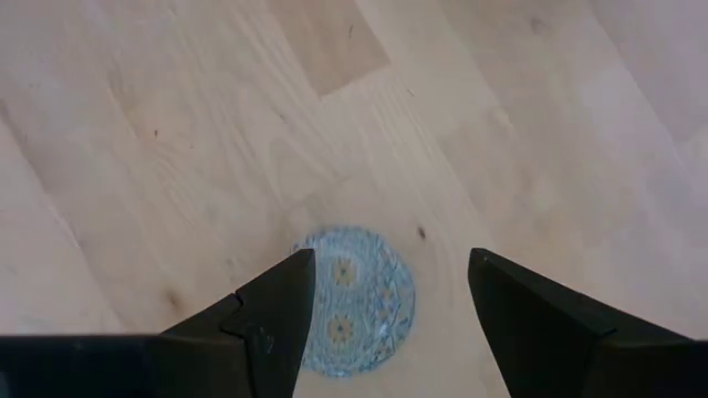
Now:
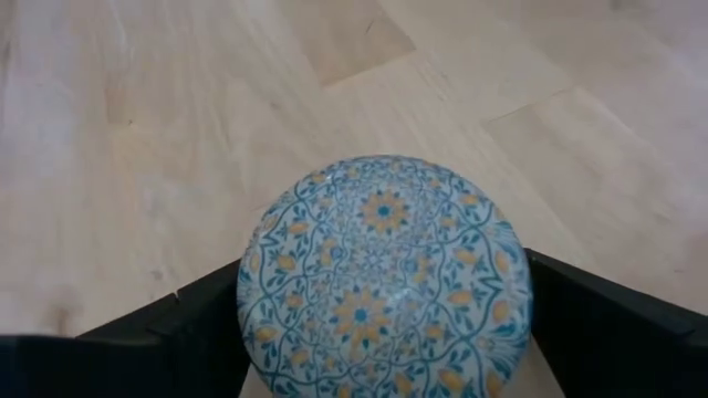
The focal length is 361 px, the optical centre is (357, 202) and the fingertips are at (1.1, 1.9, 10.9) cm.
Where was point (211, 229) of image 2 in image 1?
[259, 228]
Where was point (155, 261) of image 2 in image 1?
[224, 252]
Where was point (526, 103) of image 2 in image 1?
[465, 122]
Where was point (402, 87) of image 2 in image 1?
[380, 102]
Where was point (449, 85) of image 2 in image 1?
[414, 102]
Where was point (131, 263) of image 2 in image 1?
[206, 256]
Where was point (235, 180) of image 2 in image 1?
[267, 189]
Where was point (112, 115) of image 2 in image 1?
[131, 120]
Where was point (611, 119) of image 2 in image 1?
[514, 138]
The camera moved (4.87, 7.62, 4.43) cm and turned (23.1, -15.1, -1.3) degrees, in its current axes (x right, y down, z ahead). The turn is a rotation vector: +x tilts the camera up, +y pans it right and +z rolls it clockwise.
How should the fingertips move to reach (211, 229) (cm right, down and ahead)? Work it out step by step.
Match in image 1: (259, 228)
Lens distortion: small
With the camera's turn undone = (259, 228) rotated by (-23.1, 15.1, 1.3) degrees = (350, 383)
Disparity in y = 383 - 229 = 154 px
Pixels from centre = 383 - 202 = 181 px
Depth = (focal length · move down - pixels from centre · move ahead) / disparity = (361 · 7.62 - 181 · 4.43) / 154 = (2750.82 - 801.83) / 154 = 1948.99 / 154 = 12.7 cm
Right of the camera = (x - centre x) · depth / focal length = (211 - 357) · 12.7 / 361 = -5.1 cm
Down from the camera = (y - centre y) · depth / focal length = (229 - 202) · 12.7 / 361 = 0.9 cm
Offset = (right, down, depth) - fingertips = (-5.1, 0.9, 12.7) - (1.1, 1.9, 10.9) = (-6.2, -1.0, 1.8) cm
If I closed now, would that point be between the fingertips? no
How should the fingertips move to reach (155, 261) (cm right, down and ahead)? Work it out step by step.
Match in image 1: (224, 252)
Lens distortion: small
With the camera's turn undone = (224, 252) rotated by (-23.1, 15.1, 1.3) degrees = (311, 408)
Disparity in x = 311 - 155 = 156 px
Pixels from centre = 311 - 357 = -46 px
Depth = (focal length · move right - pixels from centre · move ahead) / disparity = (361 · 4.87 - (-46) · 4.43) / 156 = (1758.07 - (-203.78)) / 156 = 1961.85 / 156 = 12.6 cm
Right of the camera = (x - centre x) · depth / focal length = (155 - 357) · 12.6 / 361 = -7.1 cm
Down from the camera = (y - centre y) · depth / focal length = (261 - 202) · 12.6 / 361 = 2.1 cm
Offset = (right, down, depth) - fingertips = (-7.1, 2.1, 12.6) - (1.1, 1.9, 10.9) = (-8.2, 0.2, 1.7) cm
If I closed now, would that point be between the fingertips? no
